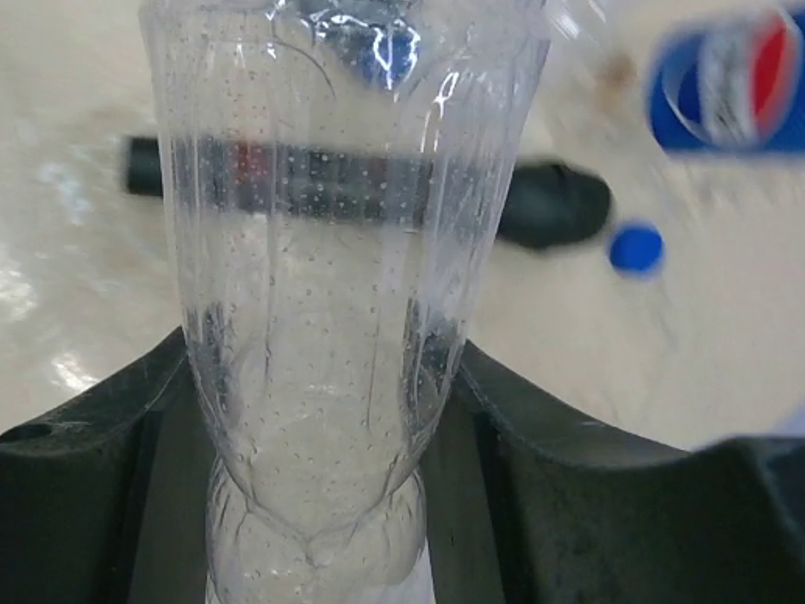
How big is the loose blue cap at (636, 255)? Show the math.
Physical size ≈ 3.1 cm
Endpoints: (636, 223), (636, 274)
Size in the image = 274 - 223 = 51 px
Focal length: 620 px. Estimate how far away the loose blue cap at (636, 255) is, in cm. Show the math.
Depth = focal length * physical size / size in the image = 620 * 3.1 / 51 = 37.7 cm
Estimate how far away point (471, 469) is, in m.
0.08
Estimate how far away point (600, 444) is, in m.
0.07
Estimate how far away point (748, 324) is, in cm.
40.1
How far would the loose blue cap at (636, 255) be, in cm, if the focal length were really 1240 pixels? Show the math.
Depth = focal length * physical size / size in the image = 1240 * 3.1 / 51 = 75.4 cm
